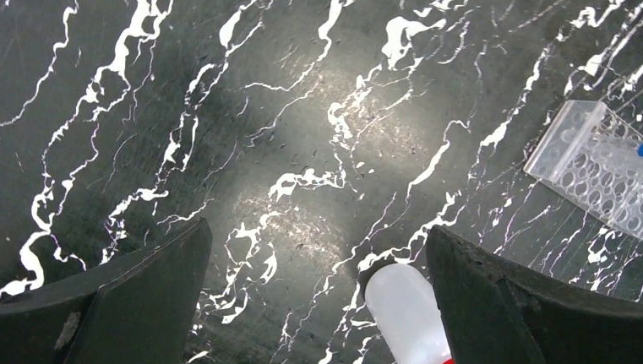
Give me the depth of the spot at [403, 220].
33.0 centimetres

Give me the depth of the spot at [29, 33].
24.2 centimetres

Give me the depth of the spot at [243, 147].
28.7 centimetres

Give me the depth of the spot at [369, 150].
30.7 centimetres

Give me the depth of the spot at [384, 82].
29.5 centimetres

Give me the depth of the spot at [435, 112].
30.9 centimetres

